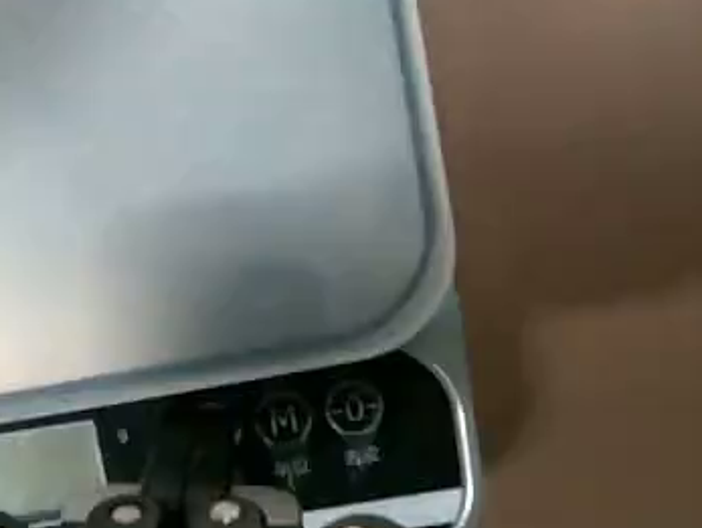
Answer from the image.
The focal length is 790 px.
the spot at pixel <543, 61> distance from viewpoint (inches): 7.0
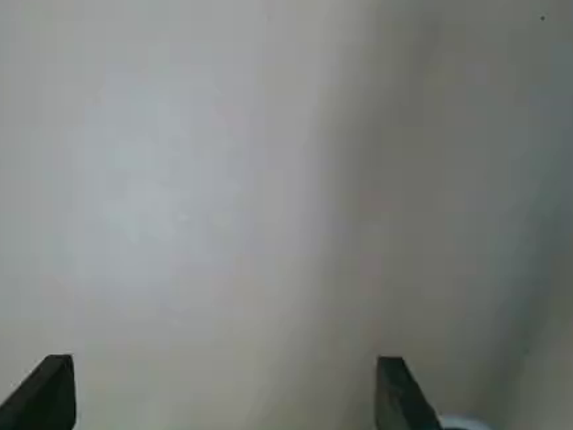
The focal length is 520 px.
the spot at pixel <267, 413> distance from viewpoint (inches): 26.8
